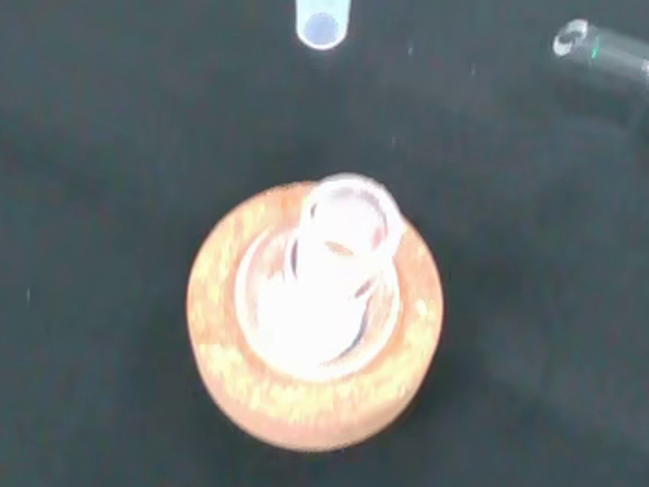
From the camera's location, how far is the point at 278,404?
343mm

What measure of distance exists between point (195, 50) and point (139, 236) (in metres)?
0.07

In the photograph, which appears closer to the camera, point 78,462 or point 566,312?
point 78,462

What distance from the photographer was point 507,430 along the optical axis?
363 millimetres

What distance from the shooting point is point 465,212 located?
1.279 feet

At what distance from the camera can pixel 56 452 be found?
13.94 inches

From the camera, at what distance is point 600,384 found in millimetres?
370

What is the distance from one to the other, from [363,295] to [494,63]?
0.387 ft

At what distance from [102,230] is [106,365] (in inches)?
1.84

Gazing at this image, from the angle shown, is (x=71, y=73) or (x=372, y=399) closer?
(x=372, y=399)

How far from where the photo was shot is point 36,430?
0.36m

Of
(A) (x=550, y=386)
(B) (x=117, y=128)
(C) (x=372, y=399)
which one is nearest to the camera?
(C) (x=372, y=399)

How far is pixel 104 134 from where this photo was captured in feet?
1.29

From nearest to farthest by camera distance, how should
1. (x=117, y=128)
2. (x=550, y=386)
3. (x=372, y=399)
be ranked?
(x=372, y=399), (x=550, y=386), (x=117, y=128)

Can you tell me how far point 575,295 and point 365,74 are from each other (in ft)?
0.36

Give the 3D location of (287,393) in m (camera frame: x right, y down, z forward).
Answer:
(-0.011, 0.046, 0.343)

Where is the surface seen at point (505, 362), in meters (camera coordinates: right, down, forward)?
(0.060, 0.039, 0.371)

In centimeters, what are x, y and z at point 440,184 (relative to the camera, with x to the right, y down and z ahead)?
(4.1, -2.1, 39.3)

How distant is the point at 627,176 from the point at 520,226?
1.73 inches

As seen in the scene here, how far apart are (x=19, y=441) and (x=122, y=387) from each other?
3.5cm

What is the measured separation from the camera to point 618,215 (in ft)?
1.29

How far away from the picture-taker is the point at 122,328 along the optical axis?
0.37 metres

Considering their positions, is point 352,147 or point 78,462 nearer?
point 78,462
